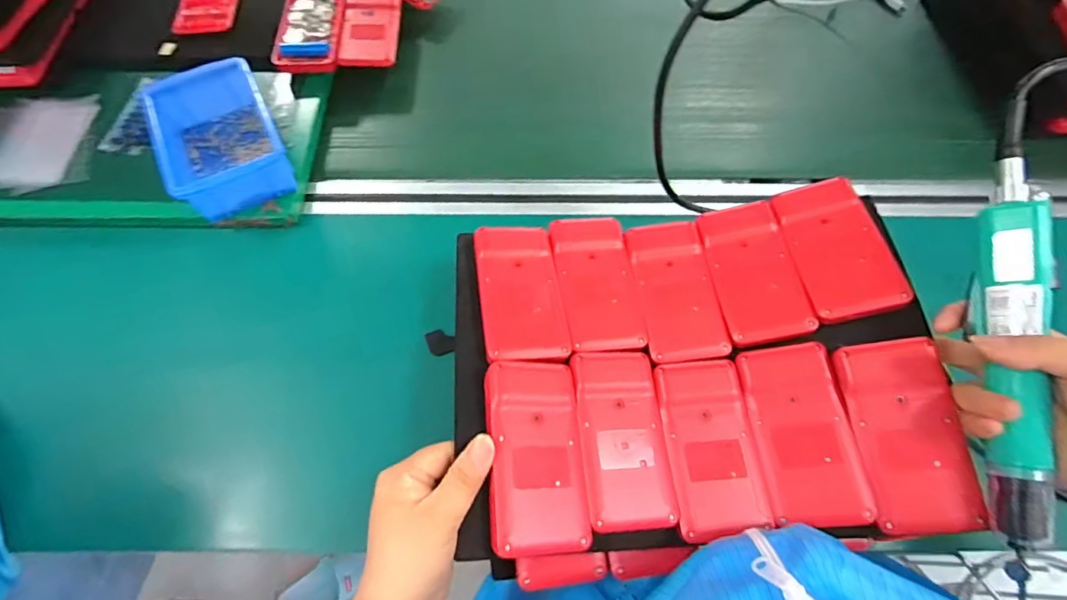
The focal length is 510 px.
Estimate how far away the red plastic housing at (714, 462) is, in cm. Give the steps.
Edge pixels: (686, 363), (729, 535)
True size ≈ 12.4 cm
Apparent size = sqrt((729 - 686)^2 + (535 - 363)^2) = 177 px
Depth = focal length * true size / apparent size = 510 * 12.4 / 177 = 35.7 cm
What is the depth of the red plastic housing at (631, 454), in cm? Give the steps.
Edge pixels: (613, 352), (636, 530)
True size ≈ 12.4 cm
Apparent size = sqrt((636 - 613)^2 + (530 - 352)^2) = 179 px
Depth = focal length * true size / apparent size = 510 * 12.4 / 179 = 35.3 cm
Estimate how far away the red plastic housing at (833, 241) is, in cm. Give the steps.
Edge pixels: (812, 183), (870, 314)
True size ≈ 11.0 cm
Apparent size = sqrt((870 - 812)^2 + (314 - 183)^2) = 143 px
Depth = focal length * true size / apparent size = 510 * 11.0 / 143 = 39.2 cm
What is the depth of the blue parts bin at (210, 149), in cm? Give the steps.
Edge pixels: (193, 68), (241, 212)
True size ≈ 14.4 cm
Apparent size = sqrt((241 - 193)^2 + (212 - 68)^2) = 152 px
Depth = focal length * true size / apparent size = 510 * 14.4 / 152 = 48.3 cm
